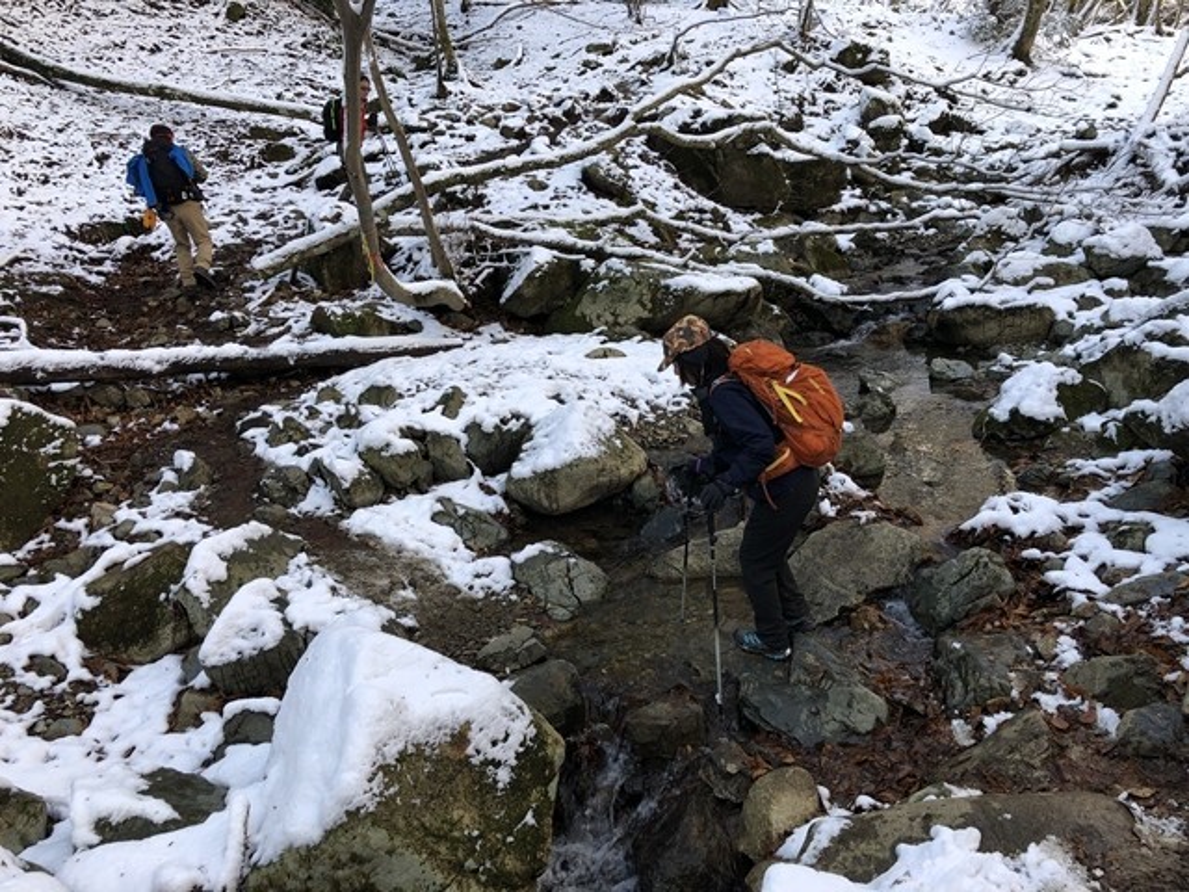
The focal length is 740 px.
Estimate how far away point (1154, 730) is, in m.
3.928
